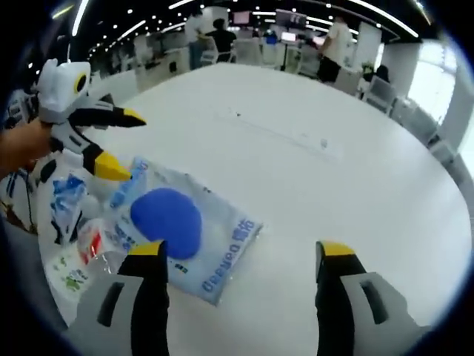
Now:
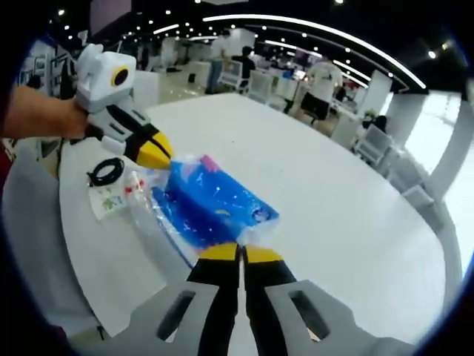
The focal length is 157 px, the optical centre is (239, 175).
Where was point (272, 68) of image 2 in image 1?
[253, 37]
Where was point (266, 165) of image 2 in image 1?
[300, 140]
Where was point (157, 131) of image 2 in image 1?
moved
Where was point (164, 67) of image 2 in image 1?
[142, 66]
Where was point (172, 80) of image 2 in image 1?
[154, 75]
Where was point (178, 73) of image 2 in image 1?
[157, 67]
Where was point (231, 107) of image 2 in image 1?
[222, 76]
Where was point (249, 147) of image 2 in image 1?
[265, 116]
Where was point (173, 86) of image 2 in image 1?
[156, 80]
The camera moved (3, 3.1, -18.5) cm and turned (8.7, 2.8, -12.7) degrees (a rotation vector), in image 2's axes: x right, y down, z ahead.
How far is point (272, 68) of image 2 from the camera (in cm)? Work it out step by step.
In image 1: (253, 37)
Lens distortion: too large to triangulate
Estimated depth: about 295.7 cm
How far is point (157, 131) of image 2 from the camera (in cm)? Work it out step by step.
In image 1: it moved, so can't triangulate
Estimated depth: about 18.2 cm
